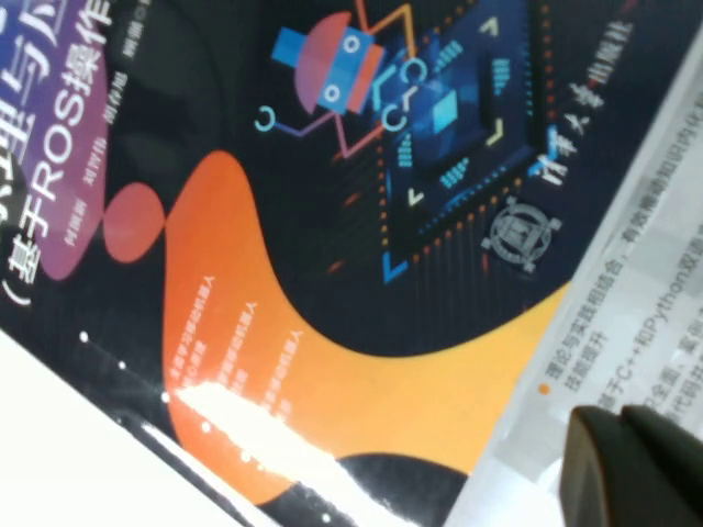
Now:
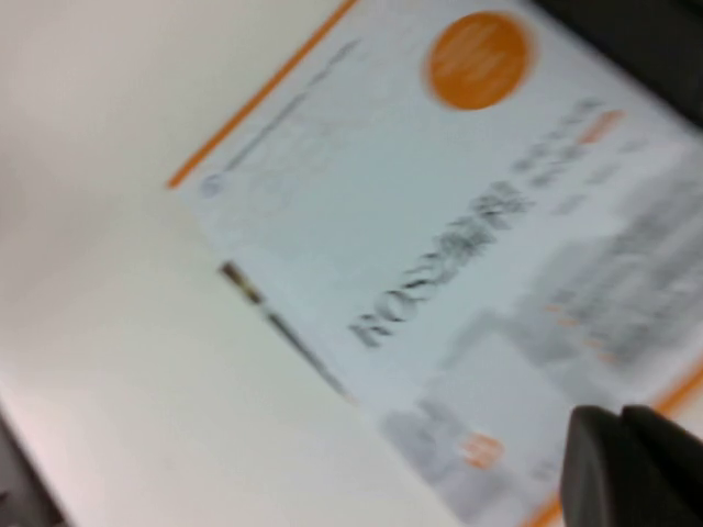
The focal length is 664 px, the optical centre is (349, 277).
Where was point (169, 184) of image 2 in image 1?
out of view
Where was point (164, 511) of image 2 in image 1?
out of view
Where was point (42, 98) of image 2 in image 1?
out of view
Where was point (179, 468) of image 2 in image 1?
out of view
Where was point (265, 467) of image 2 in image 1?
out of view
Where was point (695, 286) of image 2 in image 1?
out of view
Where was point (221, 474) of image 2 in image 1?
out of view
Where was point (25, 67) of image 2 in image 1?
out of view
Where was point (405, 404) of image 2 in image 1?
out of view
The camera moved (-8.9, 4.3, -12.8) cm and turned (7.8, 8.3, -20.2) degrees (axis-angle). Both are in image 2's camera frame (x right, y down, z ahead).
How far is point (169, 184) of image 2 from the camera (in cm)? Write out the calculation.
In image 1: out of view, so can't triangulate
Depth by eye: about 38.9 cm
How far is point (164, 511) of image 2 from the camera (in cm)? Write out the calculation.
In image 1: out of view, so can't triangulate
Depth by eye: about 34.7 cm
